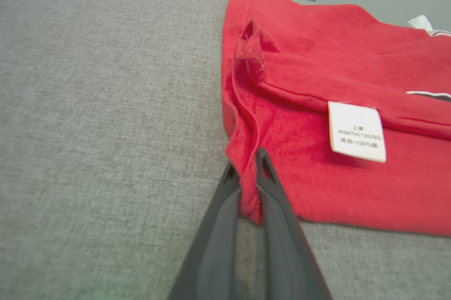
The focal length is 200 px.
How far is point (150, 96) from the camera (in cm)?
10.8
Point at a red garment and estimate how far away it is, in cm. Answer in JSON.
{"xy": [448, 138], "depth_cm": 11.9}
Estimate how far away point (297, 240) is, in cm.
6.2
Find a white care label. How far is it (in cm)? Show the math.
Position in the image: (355, 127)
Edges: (329, 127), (383, 136)
Apparent size = √((383 - 329)² + (136 - 127)²) = 55 px
Actual size ≈ 2.8 cm
Distance from the camera = focal length · actual size / apparent size = 200 · 2.8 / 55 = 10.2 cm
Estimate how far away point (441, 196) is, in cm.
10.1
